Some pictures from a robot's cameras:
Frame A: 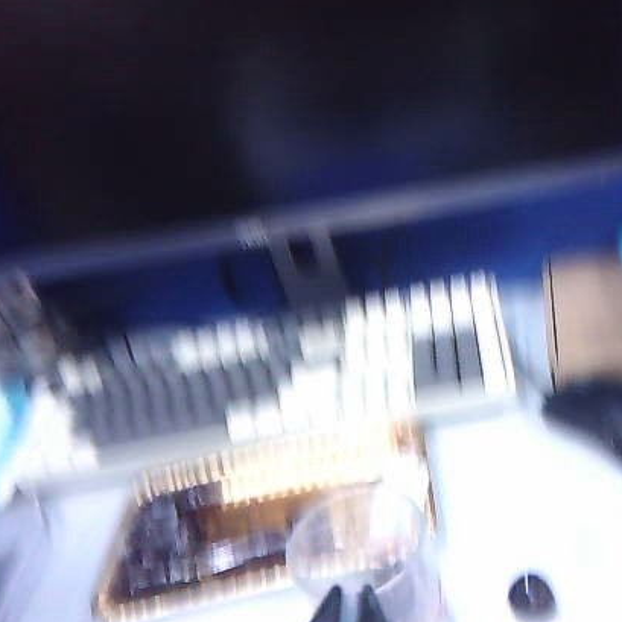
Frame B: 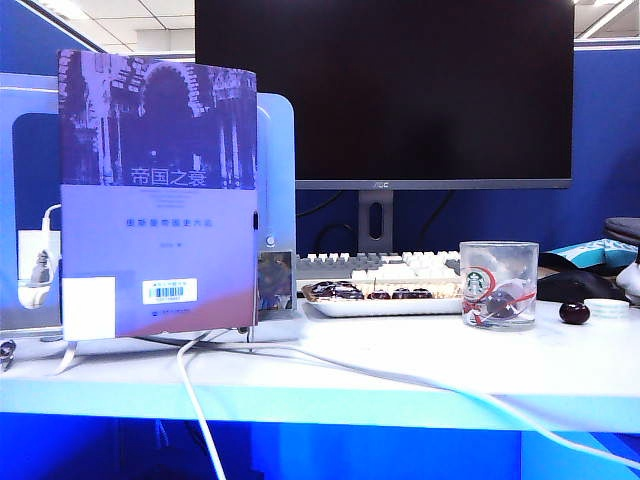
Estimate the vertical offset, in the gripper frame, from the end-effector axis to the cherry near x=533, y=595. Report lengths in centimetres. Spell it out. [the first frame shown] Twenty-nine centimetres down
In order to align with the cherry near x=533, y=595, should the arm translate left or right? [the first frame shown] Right
